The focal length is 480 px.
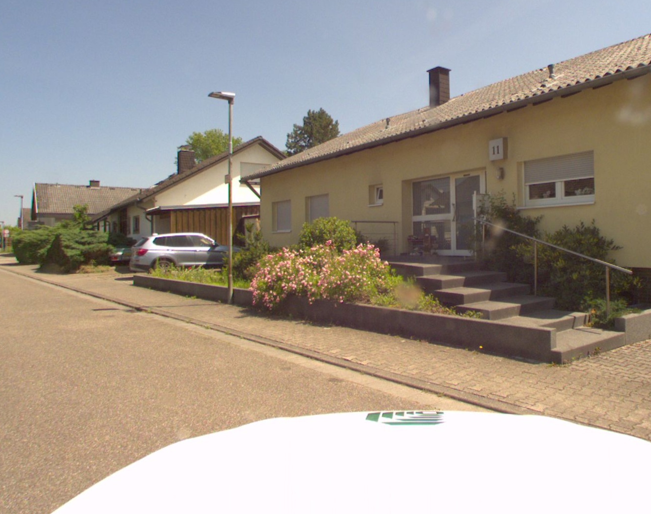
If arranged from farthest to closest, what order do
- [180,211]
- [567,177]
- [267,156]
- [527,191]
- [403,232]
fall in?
[267,156], [180,211], [403,232], [527,191], [567,177]

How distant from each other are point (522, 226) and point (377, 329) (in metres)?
4.11

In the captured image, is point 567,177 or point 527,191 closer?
point 567,177

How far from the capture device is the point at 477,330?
6.25 metres

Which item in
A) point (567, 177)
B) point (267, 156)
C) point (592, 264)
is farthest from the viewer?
point (267, 156)

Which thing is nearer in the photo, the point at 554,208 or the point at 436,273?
the point at 436,273

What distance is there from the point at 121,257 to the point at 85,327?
16723 millimetres

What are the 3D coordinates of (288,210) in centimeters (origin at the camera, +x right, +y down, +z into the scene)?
(-129, -182, 1902)

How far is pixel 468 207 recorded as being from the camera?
1117cm

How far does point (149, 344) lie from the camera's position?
7282 mm

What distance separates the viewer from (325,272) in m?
8.82

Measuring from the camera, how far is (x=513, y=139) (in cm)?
954

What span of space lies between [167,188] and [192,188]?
1446mm

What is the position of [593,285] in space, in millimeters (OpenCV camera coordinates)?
(4560, 495, 7572)

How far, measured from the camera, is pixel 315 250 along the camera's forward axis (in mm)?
9790

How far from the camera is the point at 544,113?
8868 mm

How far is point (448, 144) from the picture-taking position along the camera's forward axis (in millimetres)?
11178

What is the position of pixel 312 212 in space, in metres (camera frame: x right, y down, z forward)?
(-0.37, -1.60, 17.50)

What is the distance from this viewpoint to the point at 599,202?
7.97 metres

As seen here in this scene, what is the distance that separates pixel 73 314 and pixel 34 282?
1066cm

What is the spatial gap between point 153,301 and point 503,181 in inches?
345

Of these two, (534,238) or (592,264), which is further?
(534,238)

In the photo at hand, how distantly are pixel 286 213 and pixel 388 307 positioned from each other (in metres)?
12.2
